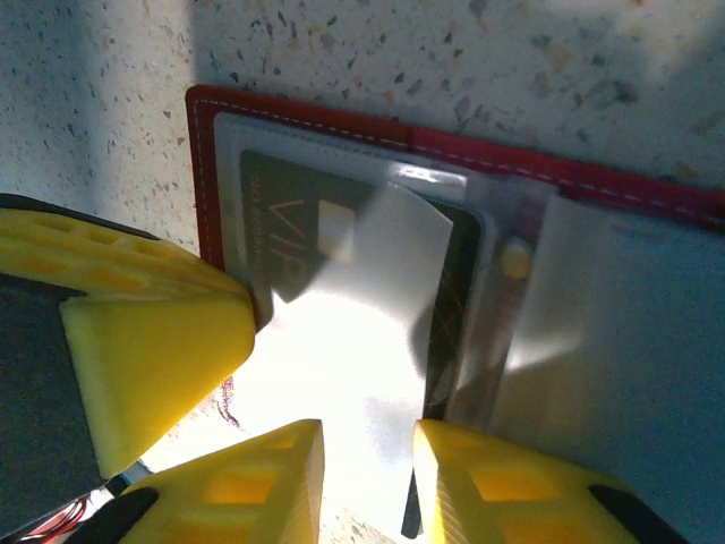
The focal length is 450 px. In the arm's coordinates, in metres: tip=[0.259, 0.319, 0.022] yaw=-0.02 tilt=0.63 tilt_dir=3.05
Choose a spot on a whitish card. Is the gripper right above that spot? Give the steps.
Whitish card: at (368, 306)
Where the gripper would land: (390, 421)
Offset right in the picture ~ -0.005 m
Offset up in the picture ~ 0.028 m
Picture right, in the arm's axes = (cos(yaw), sin(yaw)) = (cos(-0.02), sin(-0.02)) = (1.000, -0.020)
Picture up, in the arm's axes = (-sin(yaw), cos(yaw)) = (0.020, 1.000)
Move = offset right * picture right + offset up * picture up = -0.005 * (1.000, -0.020) + 0.028 * (0.020, 1.000) = (-0.004, 0.028) m
New position = tip + move = (0.259, 0.319) + (-0.004, 0.028) = (0.255, 0.347) m
Distance to move = sqrt((-0.004)**2 + 0.028**2) = 0.028 m
Lined up (within 0.02 m)? 0.028 >= 0.02, so no
